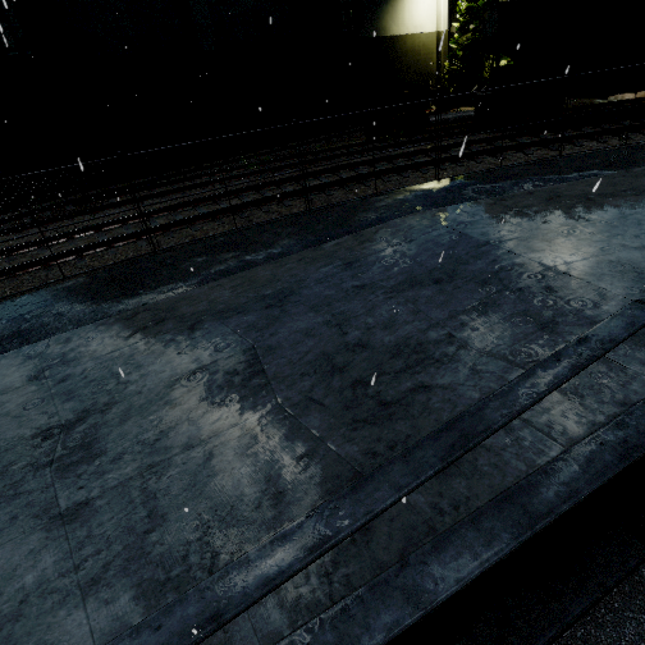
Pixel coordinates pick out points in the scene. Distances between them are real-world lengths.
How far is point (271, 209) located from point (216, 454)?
8.72 metres

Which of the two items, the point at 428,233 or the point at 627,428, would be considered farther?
the point at 428,233

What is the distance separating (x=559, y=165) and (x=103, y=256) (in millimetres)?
12143

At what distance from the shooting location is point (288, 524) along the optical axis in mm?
2940

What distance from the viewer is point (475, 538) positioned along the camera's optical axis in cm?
262

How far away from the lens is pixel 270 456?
3.52 meters

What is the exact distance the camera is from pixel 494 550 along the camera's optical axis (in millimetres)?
2529

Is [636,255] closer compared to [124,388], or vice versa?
[124,388]

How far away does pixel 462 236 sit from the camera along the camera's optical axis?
287 inches

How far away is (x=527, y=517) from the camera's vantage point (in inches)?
105

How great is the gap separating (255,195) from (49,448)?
1042 cm

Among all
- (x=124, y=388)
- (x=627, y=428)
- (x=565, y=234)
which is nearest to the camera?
(x=627, y=428)

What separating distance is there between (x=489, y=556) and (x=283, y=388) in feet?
7.98

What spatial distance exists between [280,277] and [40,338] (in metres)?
4.06

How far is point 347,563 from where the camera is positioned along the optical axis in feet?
8.65

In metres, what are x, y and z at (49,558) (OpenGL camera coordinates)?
(-1.98, -1.72, -3.02)

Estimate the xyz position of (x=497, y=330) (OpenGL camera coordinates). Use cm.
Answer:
(200, -10, -460)

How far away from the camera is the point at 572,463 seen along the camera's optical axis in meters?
2.97

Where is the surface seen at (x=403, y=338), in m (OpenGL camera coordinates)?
(0.96, -0.19, -4.76)

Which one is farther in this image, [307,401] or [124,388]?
[124,388]

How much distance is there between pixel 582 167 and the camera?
10841mm

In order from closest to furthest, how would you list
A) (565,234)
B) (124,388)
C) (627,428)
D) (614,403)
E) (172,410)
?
(627,428) → (614,403) → (172,410) → (124,388) → (565,234)

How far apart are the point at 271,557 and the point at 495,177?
448 inches
